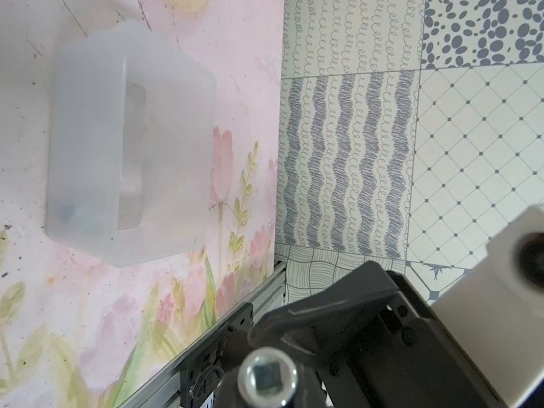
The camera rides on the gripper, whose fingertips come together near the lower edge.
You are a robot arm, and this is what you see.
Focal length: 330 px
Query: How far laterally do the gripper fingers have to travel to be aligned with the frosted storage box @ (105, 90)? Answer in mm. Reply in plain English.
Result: I need to move sideways to line up with the frosted storage box @ (105, 90), and the move is 98 millimetres to the left.
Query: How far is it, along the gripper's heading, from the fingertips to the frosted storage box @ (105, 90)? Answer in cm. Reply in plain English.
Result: Along the tool axis, the frosted storage box @ (105, 90) sits beyond the tool tip by 15.0 centimetres.
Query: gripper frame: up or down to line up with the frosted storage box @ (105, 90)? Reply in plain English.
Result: For pointing at the frosted storage box @ (105, 90), the required vertical shift in the gripper's own frame is up.
